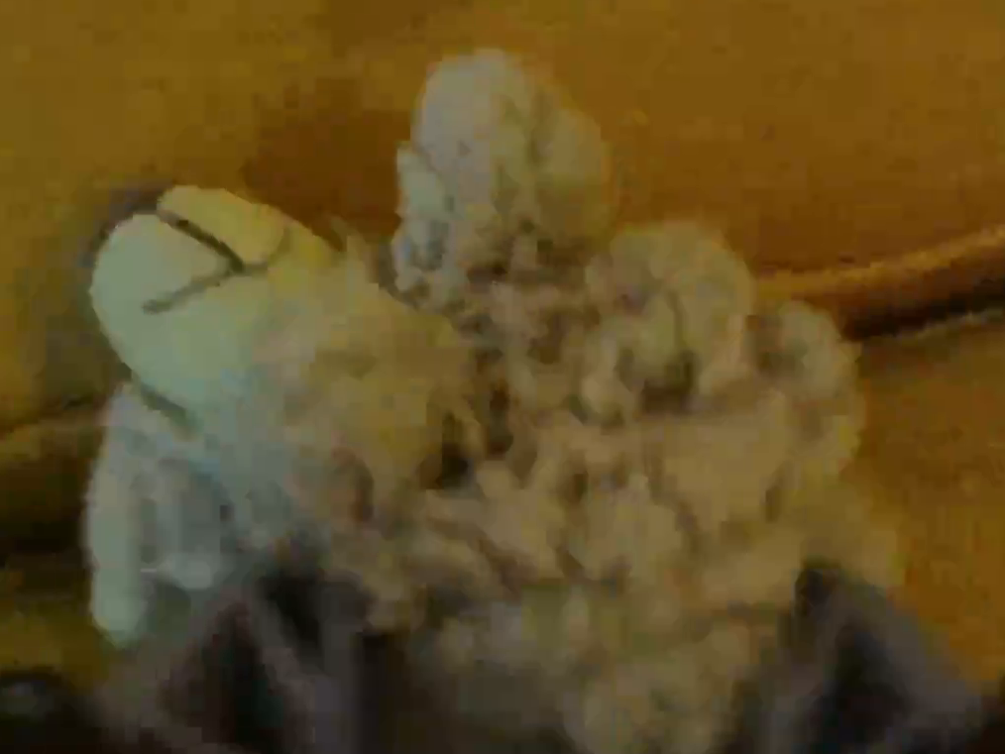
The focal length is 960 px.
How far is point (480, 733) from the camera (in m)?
0.082
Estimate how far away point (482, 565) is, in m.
0.086
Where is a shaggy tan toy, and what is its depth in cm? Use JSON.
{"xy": [548, 427], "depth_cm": 9.1}
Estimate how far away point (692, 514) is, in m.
0.089
